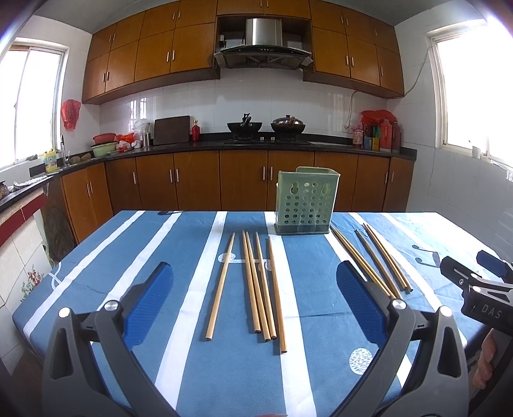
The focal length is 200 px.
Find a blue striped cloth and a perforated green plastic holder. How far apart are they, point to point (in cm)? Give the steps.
Blue striped cloth: at (237, 375), depth ≈ 14.9 cm
Perforated green plastic holder: at (307, 191), depth ≈ 40.1 cm
Difference in the image plane ≈ 24.3 cm
Depth difference = 40.1 - 14.9 = 25.2 cm
Straight-line distance = √(difference in the image plane² + depth difference²) = √(24.3² + 25.2²) = 35.0 cm
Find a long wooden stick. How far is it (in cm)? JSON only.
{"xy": [230, 245], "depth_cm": 38.8}
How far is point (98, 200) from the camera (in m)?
1.37
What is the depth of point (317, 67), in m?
1.39
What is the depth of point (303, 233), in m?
0.44
